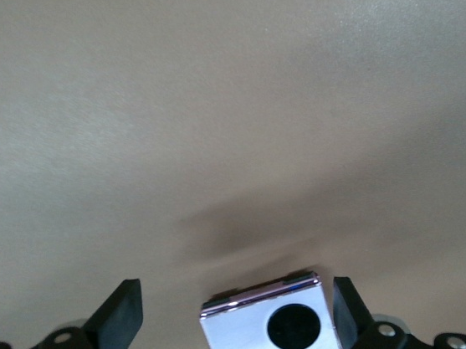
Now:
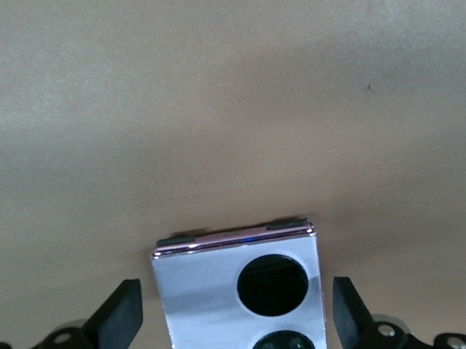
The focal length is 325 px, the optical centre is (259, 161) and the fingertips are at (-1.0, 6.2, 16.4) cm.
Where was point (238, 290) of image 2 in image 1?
[268, 334]
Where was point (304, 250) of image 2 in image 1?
[313, 297]
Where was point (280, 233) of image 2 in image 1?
[294, 286]
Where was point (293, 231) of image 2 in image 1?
[303, 283]
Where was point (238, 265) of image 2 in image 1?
[266, 315]
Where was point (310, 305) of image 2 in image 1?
[325, 339]
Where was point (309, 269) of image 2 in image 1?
[319, 311]
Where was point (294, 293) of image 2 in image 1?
[310, 331]
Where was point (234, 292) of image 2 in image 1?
[265, 336]
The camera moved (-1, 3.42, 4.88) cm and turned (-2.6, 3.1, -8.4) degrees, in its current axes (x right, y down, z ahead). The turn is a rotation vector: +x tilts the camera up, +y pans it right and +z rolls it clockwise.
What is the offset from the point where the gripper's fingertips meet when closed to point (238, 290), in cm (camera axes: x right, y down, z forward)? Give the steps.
Match in image 1: (268, 334)
Lens distortion: small
Without the rotation = (268, 334) rotated by (2.6, -3.1, 8.4) degrees = (227, 314)
Shift in y = 314 − 290 = 24 px
Pixels from centre = 314 − 161 = 153 px
Depth = (focal length × move down − pixels from centre × move ahead) ÷ shift = (325 × 3.42 − 153 × 4.88) ÷ 24 = (1111.5 − 746.64) ÷ 24 = 364.86 ÷ 24 = 15.2 cm
Right of the camera = (x − centre x) × depth ÷ focal length = (238 − 259) × 15.2 ÷ 325 = -1.0 cm
Down from the camera = (y − centre y) × depth ÷ focal length = (290 − 161) × 15.2 ÷ 325 = 6.0 cm
From the fingertips = (right, down, depth) − fingertips = (-1.0, 6.0, 15.2) − (-1.0, 6.2, 16.4) = (0.0, -0.2, -1.2) cm
Between the fingers? yes
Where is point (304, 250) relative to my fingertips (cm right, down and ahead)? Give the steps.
Match in image 1: (313, 297)
Lens distortion: small
Without the rotation = (313, 297) rotated by (2.6, -3.1, 8.4) degrees = (275, 284)
Shift in y = 284 − 250 = 34 px
Pixels from centre = 284 − 161 = 123 px
Depth = (focal length × move down − pixels from centre × move ahead) ÷ shift = (325 × 3.42 − 123 × 4.88) ÷ 34 = (1111.5 − 600.24) ÷ 34 = 511.26 ÷ 34 = 15.0 cm
Right of the camera = (x − centre x) × depth ÷ focal length = (304 − 259) × 15.0 ÷ 325 = 2.1 cm
Down from the camera = (y − centre y) × depth ÷ focal length = (250 − 161) × 15.0 ÷ 325 = 4.1 cm
From the fingertips = (right, down, depth) − fingertips = (2.1, 4.1, 15.0) − (-1.0, 6.2, 16.4) = (3.1, -2.1, -1.4) cm
Between the fingers? no
